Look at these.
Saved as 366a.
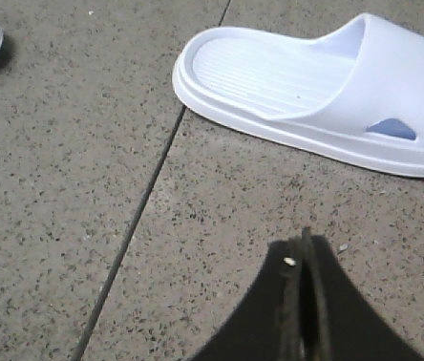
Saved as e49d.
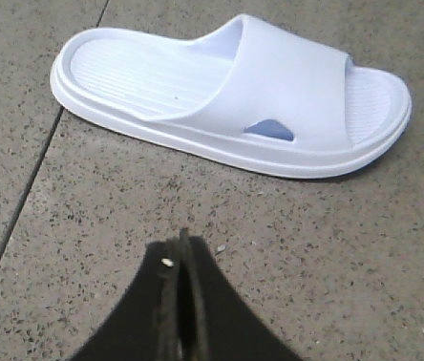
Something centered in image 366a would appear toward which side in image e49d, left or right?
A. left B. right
A
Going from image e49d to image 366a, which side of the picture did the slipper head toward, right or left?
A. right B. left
A
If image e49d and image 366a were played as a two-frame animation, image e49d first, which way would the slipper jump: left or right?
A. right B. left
A
